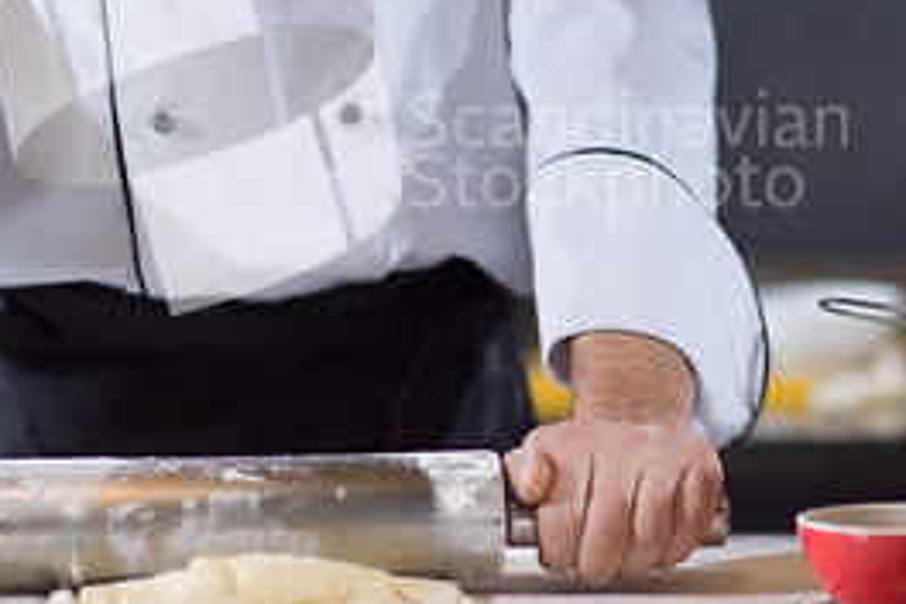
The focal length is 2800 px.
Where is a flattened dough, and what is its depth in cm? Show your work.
Pixel: (269, 591)
Edge pixels: (80, 591), (461, 591)
Size in pixels = 461 - 80 = 381 px
Real size ≈ 16.6 cm
Depth = focal length * real size / size in pixels = 2800 * 16.6 / 381 = 122.0 cm
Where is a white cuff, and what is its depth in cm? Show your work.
Pixel: (646, 279)
Edge pixels: (543, 169), (760, 399)
Size in pixels = sqrt((760 - 543)^2 + (399 - 169)^2) = 316 px
Real size ≈ 16.6 cm
Depth = focal length * real size / size in pixels = 2800 * 16.6 / 316 = 147.1 cm
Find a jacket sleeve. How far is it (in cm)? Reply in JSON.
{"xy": [612, 15], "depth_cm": 155.3}
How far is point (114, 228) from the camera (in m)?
1.568
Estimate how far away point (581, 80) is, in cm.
153.8
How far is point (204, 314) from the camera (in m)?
1.587
